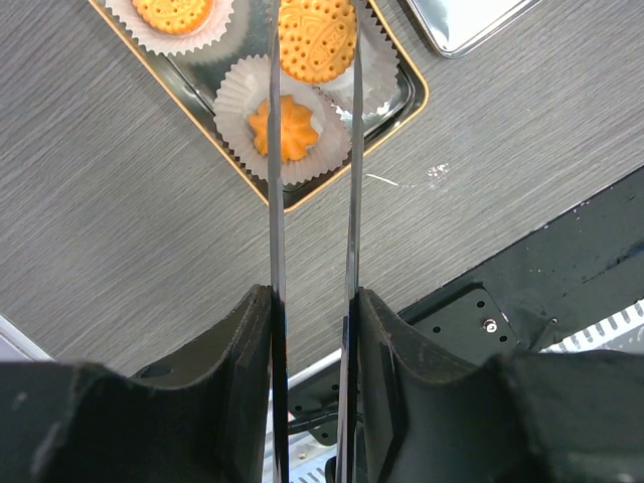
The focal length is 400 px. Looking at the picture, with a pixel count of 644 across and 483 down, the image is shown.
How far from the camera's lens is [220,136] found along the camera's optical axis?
0.268m

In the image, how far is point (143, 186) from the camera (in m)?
0.285

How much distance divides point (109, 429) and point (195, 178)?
0.267 m

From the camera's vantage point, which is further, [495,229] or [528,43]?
[495,229]

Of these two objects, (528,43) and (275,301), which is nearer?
(275,301)

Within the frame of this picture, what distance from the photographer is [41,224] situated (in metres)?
0.296

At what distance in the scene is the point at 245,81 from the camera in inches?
9.74

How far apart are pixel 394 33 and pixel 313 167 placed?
0.323 ft

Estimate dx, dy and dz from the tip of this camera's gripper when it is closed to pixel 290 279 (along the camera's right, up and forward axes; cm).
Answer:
(-2.3, -1.0, 16.5)

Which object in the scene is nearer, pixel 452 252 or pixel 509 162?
pixel 509 162

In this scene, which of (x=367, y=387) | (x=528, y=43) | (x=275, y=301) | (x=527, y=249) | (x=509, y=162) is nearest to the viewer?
(x=367, y=387)

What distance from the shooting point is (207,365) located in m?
0.073

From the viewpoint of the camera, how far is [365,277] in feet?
1.028

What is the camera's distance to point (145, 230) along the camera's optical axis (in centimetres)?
29.8

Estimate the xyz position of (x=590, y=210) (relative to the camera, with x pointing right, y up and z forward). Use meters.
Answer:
(0.199, 0.025, 0.291)

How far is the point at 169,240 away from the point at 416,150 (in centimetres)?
19.5

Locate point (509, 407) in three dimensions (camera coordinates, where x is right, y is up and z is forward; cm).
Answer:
(1.7, -1.4, 3.5)

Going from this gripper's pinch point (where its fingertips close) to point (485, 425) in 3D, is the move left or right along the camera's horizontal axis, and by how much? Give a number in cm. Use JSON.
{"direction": "right", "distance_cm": 2.0}

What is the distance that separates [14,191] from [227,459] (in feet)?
1.024

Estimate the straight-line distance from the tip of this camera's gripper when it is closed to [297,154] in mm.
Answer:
137

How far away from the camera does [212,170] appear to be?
281 millimetres

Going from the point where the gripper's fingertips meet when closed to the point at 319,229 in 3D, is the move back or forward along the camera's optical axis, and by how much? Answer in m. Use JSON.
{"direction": "forward", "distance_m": 0.149}

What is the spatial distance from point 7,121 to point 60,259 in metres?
0.104

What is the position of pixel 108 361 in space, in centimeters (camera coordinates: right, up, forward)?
(-18.8, -10.3, 34.3)

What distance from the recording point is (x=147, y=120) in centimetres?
26.8

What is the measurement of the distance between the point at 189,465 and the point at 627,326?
38.7 cm

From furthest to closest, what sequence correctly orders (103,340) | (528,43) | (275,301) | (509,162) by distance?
1. (103,340)
2. (509,162)
3. (528,43)
4. (275,301)
